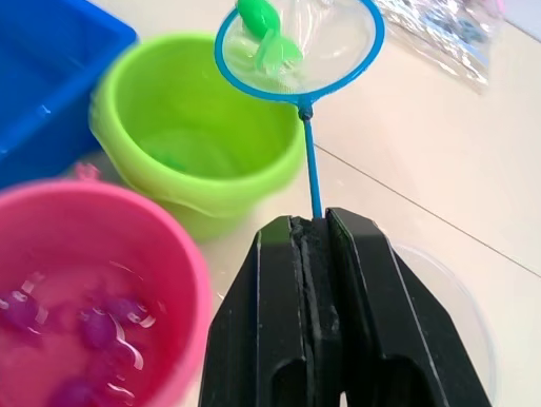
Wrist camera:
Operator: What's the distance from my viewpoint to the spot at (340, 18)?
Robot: 18.2 cm
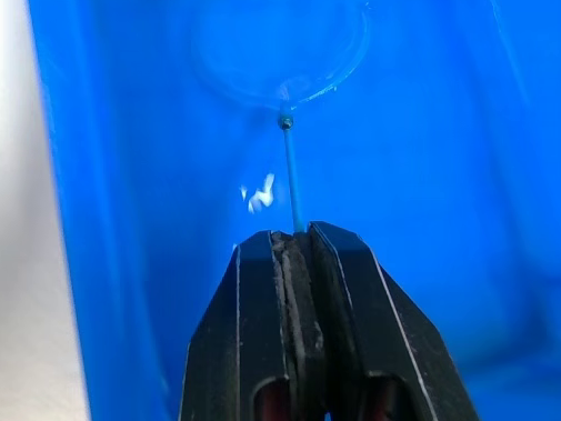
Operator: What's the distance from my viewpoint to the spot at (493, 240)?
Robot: 18.0 cm
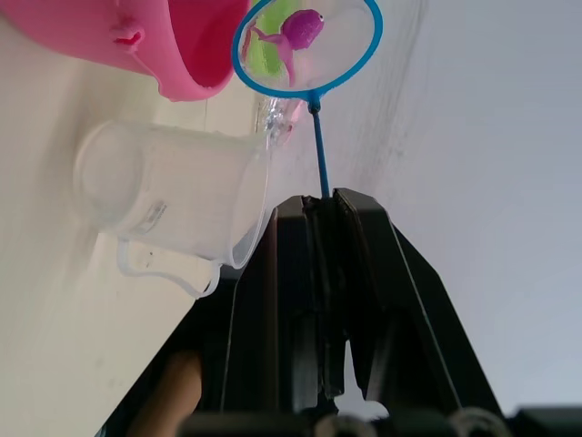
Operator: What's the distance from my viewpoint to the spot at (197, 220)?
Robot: 21.7 cm
